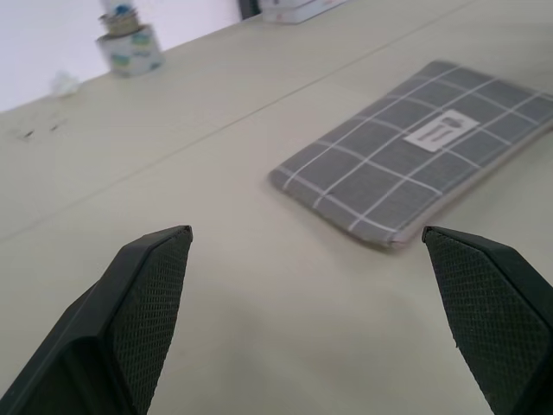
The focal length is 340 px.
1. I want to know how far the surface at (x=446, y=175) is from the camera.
21.3 centimetres.
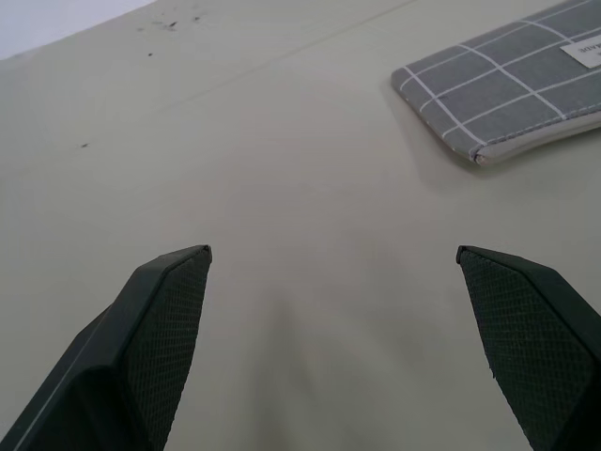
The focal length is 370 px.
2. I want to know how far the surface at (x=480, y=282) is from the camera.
9.2 centimetres.
